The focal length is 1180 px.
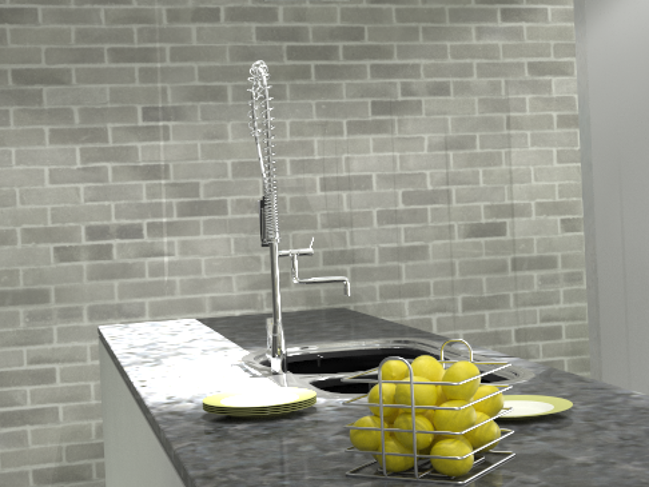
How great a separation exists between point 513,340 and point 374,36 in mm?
1628

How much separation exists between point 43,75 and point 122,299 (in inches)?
41.1

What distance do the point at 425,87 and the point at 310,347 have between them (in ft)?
8.63

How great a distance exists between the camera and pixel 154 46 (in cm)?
535

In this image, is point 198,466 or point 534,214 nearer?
point 198,466

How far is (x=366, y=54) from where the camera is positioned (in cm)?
558

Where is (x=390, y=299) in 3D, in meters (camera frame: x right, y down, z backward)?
(0.32, 0.27, -5.64)

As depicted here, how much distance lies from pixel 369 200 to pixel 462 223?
1.58ft

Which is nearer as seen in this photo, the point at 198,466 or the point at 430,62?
the point at 198,466

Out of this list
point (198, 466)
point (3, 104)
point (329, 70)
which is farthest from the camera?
point (329, 70)

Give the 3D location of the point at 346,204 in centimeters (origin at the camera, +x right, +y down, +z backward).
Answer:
(11, -18, -557)

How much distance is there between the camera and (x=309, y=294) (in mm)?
5542

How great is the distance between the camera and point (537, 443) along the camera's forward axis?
185 centimetres

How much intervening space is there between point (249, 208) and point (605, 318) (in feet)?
5.79

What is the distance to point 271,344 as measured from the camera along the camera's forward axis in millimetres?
2776

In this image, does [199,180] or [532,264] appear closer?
[199,180]

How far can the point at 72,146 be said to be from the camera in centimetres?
527

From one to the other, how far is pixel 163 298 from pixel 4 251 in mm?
715

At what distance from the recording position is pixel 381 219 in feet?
18.4

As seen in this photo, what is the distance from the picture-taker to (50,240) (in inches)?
207

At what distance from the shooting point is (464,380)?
5.35ft

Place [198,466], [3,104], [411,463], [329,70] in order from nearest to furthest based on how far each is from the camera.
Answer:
[411,463] → [198,466] → [3,104] → [329,70]

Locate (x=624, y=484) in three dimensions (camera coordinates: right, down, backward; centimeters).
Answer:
(40, 32, -156)
